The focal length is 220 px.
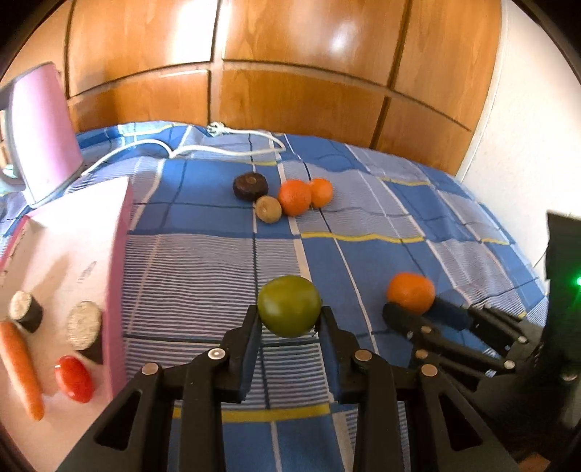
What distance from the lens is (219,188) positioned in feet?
0.820

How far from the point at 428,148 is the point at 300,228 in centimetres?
54.4

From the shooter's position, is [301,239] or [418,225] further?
[418,225]

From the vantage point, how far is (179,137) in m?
0.337

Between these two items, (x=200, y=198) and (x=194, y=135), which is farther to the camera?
(x=194, y=135)

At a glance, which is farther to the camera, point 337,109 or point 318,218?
point 337,109

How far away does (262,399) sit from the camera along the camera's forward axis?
107 mm

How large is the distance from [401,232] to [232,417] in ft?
0.833

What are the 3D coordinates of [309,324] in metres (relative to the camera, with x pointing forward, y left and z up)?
(0.106, -0.010, -0.035)

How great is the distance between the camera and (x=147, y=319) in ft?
0.416

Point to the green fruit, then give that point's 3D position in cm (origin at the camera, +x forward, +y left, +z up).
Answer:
(289, 305), at (10.1, -0.1, -2.4)

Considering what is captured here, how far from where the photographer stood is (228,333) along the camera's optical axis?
0.090 meters

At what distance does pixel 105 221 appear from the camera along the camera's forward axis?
17.7cm

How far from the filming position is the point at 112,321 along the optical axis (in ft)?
0.316

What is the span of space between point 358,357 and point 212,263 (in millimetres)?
137

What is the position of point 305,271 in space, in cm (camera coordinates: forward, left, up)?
(18.5, -1.4, -1.6)

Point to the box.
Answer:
[73,254]

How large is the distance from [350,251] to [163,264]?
0.172m

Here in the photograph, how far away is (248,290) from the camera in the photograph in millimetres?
162
